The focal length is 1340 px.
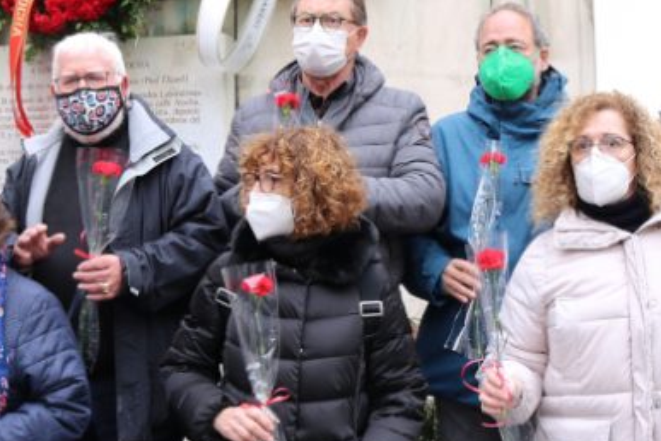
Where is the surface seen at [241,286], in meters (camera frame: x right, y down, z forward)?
(-0.22, 0.16, 3.28)

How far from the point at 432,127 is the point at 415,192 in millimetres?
540

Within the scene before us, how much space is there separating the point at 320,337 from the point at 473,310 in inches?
21.6

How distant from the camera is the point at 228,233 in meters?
3.94

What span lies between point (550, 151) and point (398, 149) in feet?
1.90

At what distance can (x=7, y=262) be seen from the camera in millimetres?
3637

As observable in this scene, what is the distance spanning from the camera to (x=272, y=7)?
5.55 m

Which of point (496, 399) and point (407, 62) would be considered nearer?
point (496, 399)

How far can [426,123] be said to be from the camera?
13.3 feet

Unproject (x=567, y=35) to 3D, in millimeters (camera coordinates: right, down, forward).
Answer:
(1250, -977, 7026)

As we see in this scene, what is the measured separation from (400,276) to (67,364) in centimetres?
103

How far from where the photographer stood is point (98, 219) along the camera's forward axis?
3.78 m

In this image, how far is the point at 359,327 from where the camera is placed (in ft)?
10.9

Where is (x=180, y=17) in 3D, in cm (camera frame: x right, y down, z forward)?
(-66, -89, 585)

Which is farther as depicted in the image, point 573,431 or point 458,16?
point 458,16

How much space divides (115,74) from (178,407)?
3.57ft

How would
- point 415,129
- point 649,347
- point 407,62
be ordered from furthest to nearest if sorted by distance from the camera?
point 407,62 > point 415,129 > point 649,347

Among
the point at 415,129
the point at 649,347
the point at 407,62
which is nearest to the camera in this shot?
the point at 649,347

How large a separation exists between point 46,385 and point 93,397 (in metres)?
0.56

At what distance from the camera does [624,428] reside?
10.7 ft

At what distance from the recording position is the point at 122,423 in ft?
12.4

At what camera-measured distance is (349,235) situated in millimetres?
3362
